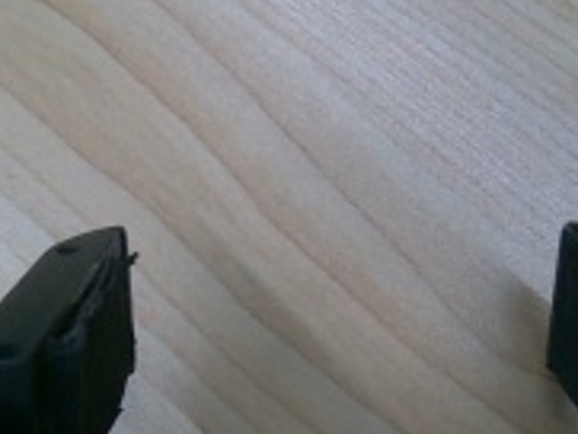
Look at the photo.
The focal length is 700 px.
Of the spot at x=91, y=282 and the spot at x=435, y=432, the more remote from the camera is the spot at x=435, y=432.
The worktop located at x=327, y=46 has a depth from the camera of 13.3 centimetres.
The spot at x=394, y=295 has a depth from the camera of 11.7 centimetres.
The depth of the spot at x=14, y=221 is 13.0 centimetres.
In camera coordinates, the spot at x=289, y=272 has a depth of 12.0 centimetres.
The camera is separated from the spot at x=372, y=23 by 13.3 centimetres.
